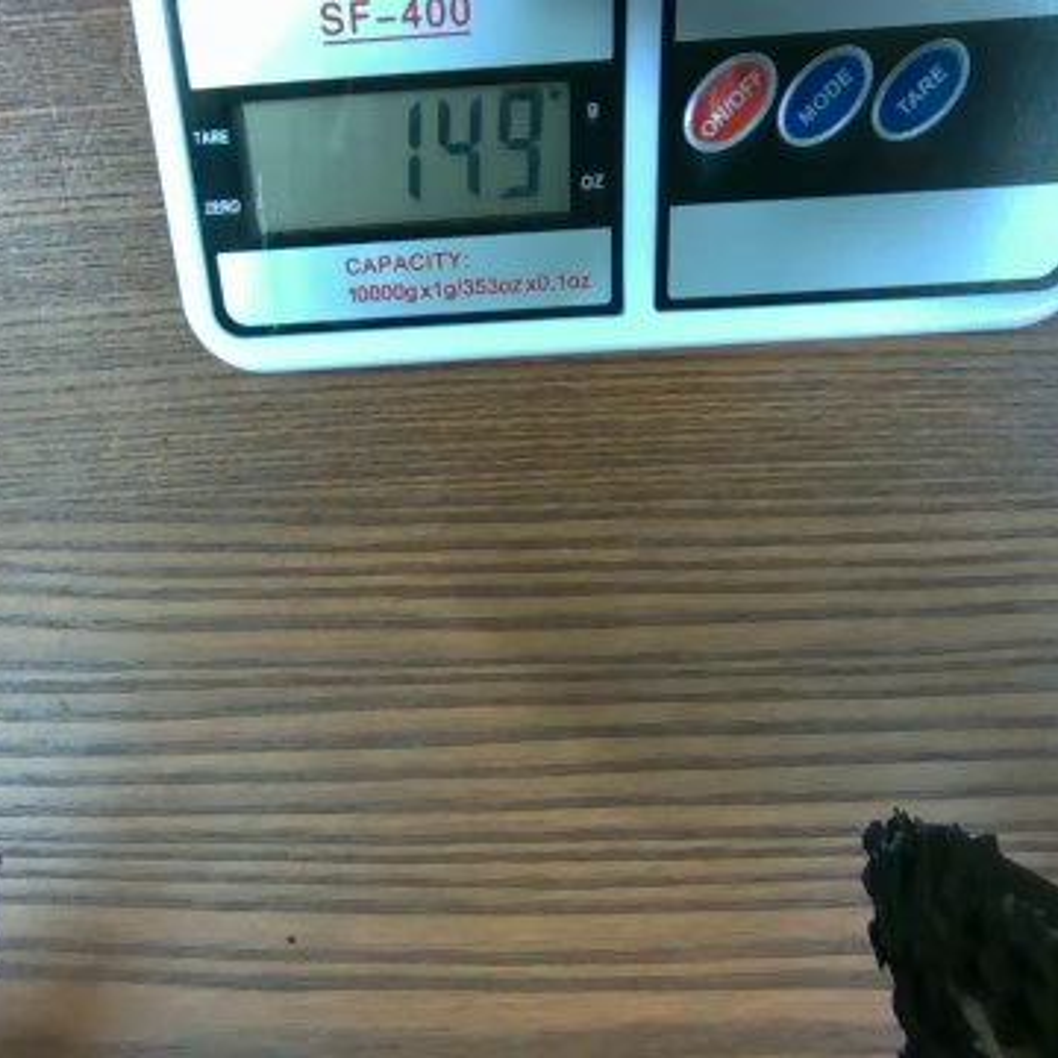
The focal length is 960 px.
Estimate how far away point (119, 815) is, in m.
0.211
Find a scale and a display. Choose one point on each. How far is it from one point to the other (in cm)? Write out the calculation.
Scale: at (486, 177), depth ≈ 15.1 cm
Display: at (427, 157), depth ≈ 15.0 cm
Difference across the image ≈ 1.0 cm
Depth difference = 15.1 - 15.0 = 0.1 cm
Straight-line distance = √(difference across the image² + depth difference²) = √(1.0² + 0.1²) = 1.0 cm
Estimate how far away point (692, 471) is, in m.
0.184
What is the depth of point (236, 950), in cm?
22.2
